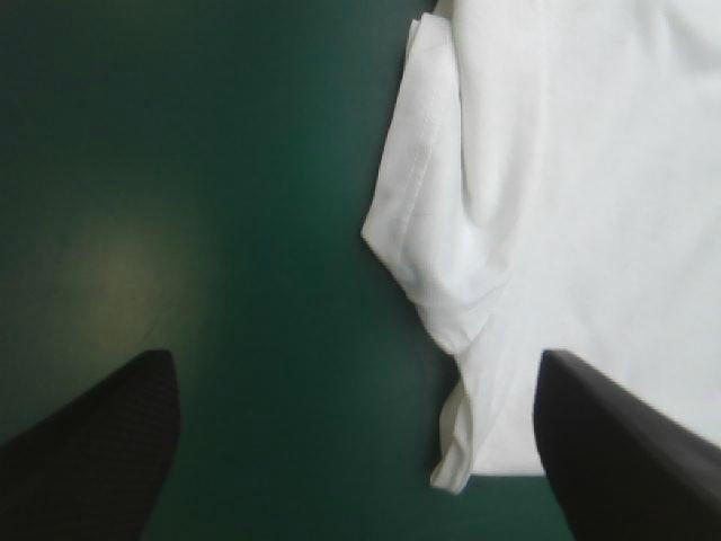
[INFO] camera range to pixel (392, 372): 26.6 centimetres
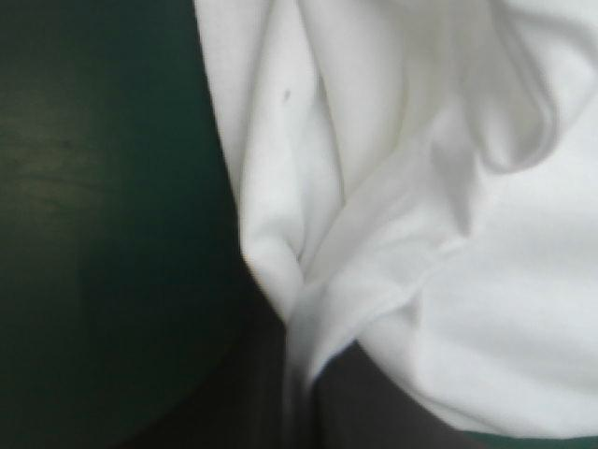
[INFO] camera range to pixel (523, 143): 11.0 centimetres
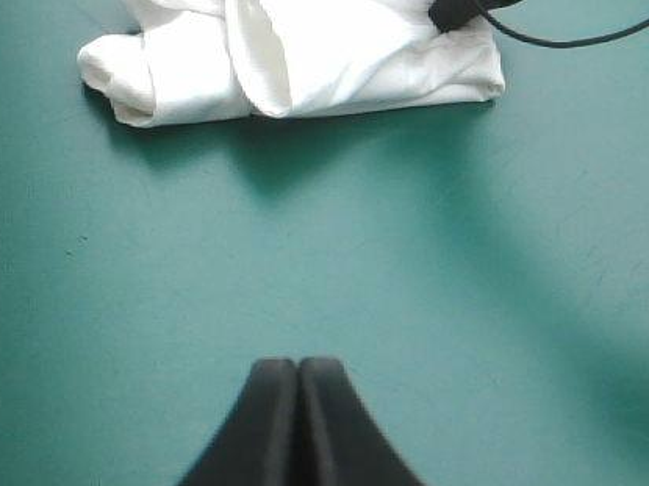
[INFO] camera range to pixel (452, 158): 53.7 centimetres
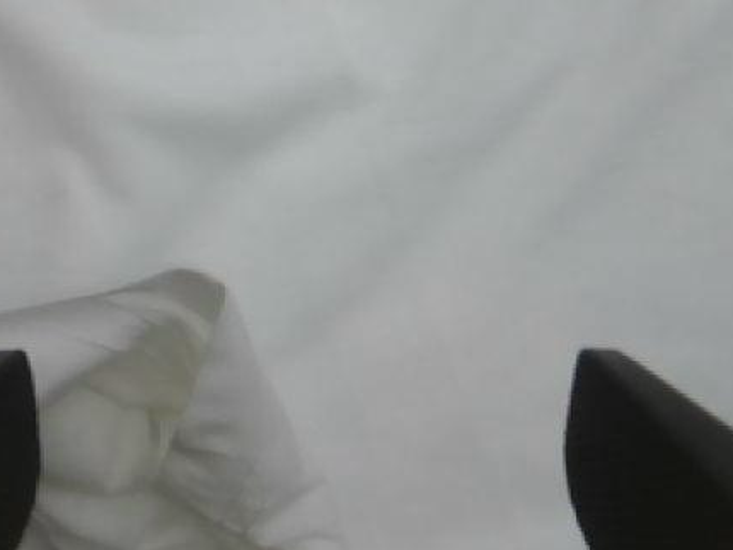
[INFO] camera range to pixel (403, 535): 23.3 centimetres
